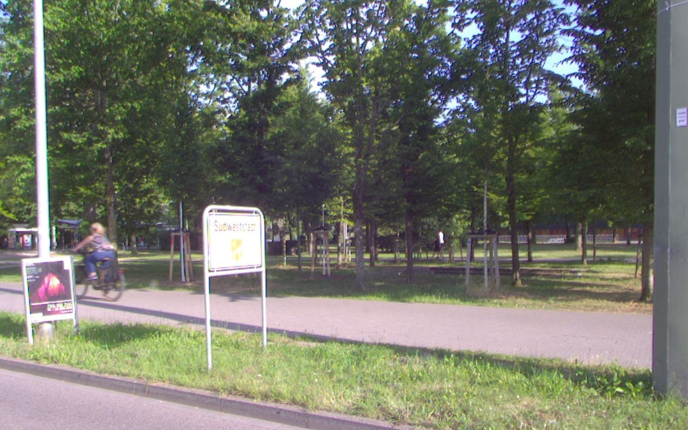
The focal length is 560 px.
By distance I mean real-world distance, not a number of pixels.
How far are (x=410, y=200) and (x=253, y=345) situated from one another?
32.0 feet

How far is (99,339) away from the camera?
7742 millimetres

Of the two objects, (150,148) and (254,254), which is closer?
(254,254)

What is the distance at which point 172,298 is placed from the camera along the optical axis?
39.9 ft

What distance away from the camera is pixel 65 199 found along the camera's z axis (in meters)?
19.7

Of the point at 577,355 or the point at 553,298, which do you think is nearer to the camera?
the point at 577,355

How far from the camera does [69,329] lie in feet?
27.4

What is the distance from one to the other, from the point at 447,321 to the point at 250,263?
3.44m

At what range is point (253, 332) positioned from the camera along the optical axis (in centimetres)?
815

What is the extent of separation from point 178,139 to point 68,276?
37.3 ft

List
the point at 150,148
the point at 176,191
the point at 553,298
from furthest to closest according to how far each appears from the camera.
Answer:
the point at 150,148 > the point at 176,191 > the point at 553,298

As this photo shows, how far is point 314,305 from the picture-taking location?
34.8ft

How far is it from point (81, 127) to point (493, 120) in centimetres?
1256

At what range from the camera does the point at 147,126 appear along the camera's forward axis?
60.0 feet

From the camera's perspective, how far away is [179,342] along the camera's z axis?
7.27 m

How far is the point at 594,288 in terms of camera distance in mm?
13526

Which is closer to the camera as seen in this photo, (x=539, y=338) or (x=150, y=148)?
(x=539, y=338)

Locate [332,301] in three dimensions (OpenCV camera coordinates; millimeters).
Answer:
(-239, 1653, 11132)

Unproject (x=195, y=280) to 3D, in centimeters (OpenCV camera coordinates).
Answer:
(-476, 200, 1782)

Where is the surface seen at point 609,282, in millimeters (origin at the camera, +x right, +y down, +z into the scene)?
(7164, 1772, 15386)

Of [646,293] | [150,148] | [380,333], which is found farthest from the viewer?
[150,148]

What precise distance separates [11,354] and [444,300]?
24.0 ft

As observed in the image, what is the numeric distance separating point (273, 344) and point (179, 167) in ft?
34.2
